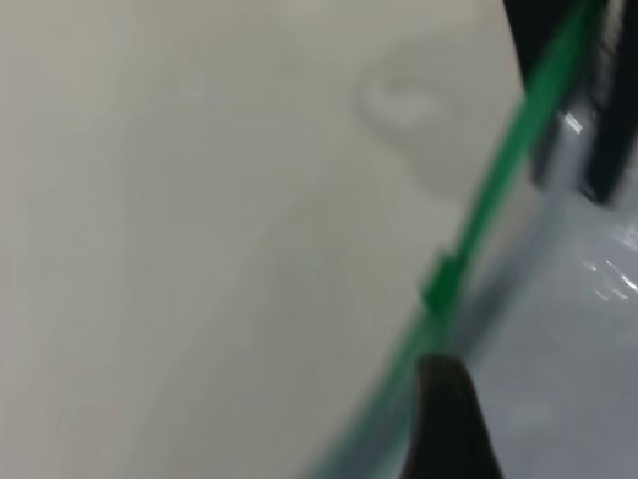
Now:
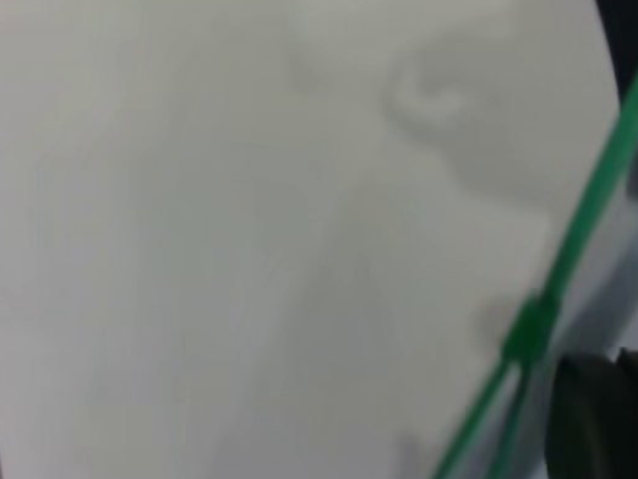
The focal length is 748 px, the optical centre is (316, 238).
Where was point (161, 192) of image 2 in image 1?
[147, 181]
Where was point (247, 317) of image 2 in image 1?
[221, 300]
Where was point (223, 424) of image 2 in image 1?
[193, 397]
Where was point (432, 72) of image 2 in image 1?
[402, 89]
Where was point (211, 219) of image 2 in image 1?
[193, 209]
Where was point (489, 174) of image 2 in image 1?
[446, 182]
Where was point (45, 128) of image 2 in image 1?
[40, 114]
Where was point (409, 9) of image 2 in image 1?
[384, 30]
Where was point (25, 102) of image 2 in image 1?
[21, 89]
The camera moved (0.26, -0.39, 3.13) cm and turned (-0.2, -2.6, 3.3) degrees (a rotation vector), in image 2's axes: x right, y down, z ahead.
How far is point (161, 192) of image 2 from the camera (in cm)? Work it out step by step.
Match in image 1: (147, 181)
Lens distortion: small
With the camera's turn undone = (147, 181) rotated by (0.2, 2.6, -3.3) degrees = (179, 188)
Parallax in x = 179 − 161 = 18 px
Pixels from centre = 179 − 316 = -137 px
Depth = (focal length × move right − pixels from centre × move ahead) / parallax = (748 × 0.26 − (-137) × 3.13) / 18 = (194.48 − (-428.81)) / 18 = 623.29 / 18 = 34.6 cm
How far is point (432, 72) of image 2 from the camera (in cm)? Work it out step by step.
Match in image 1: (402, 89)
Lens distortion: small
With the camera's turn undone = (402, 89) rotated by (0.2, 2.6, -3.3) degrees = (428, 80)
Parallax in y = 80 − 72 = 8 px, too small to triangulate
Depth ≈ 28.6 cm
